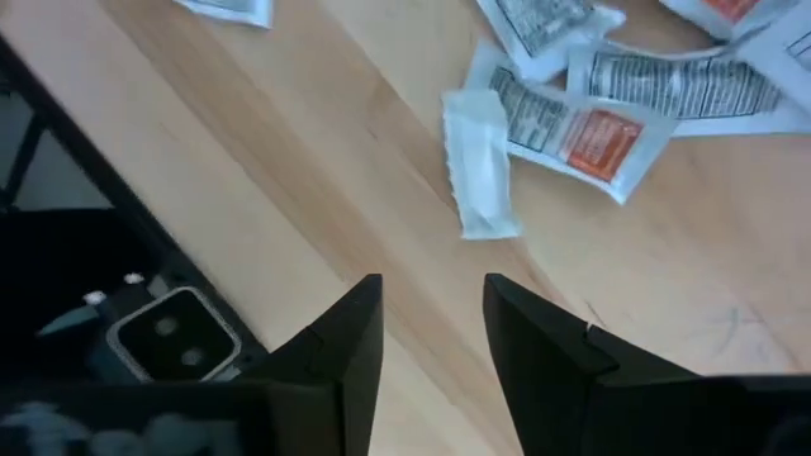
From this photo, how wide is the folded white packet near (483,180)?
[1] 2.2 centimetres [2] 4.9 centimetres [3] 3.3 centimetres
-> [1] 2.2 centimetres
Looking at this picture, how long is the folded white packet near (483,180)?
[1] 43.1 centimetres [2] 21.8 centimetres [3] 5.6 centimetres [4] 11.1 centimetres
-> [3] 5.6 centimetres
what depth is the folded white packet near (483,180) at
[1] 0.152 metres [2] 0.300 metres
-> [1] 0.152 metres
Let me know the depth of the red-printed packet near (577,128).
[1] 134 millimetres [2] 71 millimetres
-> [1] 134 millimetres
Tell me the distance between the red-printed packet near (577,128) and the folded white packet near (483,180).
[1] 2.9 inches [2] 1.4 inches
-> [2] 1.4 inches
